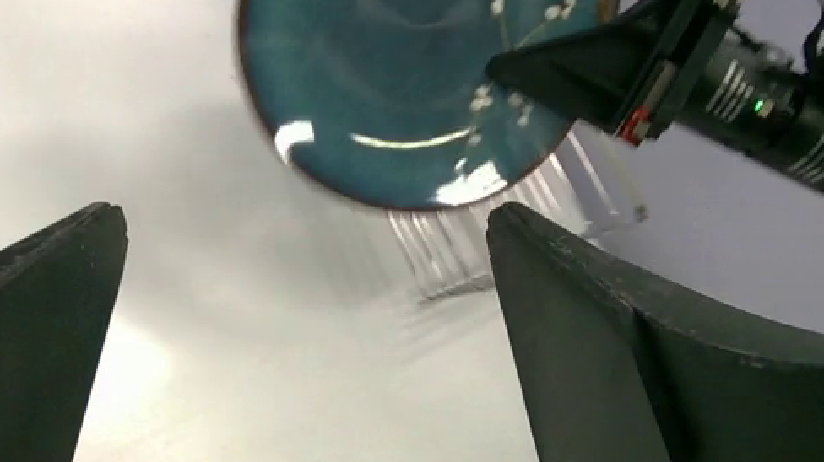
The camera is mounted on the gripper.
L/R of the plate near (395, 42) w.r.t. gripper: Right
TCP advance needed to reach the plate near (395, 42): 220 millimeters
